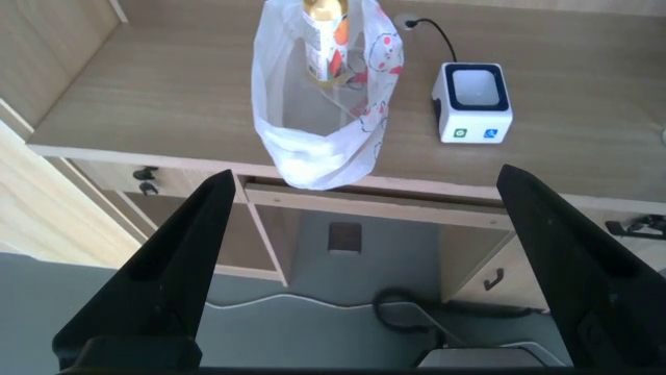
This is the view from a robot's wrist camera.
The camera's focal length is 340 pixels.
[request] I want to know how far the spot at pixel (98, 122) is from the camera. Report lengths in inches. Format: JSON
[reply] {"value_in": 21.0}
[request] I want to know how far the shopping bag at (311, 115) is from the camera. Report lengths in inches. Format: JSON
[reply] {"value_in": 21.3}
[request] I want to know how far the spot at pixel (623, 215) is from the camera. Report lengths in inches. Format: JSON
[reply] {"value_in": 20.5}
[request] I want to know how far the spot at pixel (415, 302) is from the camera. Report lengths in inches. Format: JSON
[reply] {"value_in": 43.0}
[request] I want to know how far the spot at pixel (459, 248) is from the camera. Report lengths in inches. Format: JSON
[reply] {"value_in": 37.1}
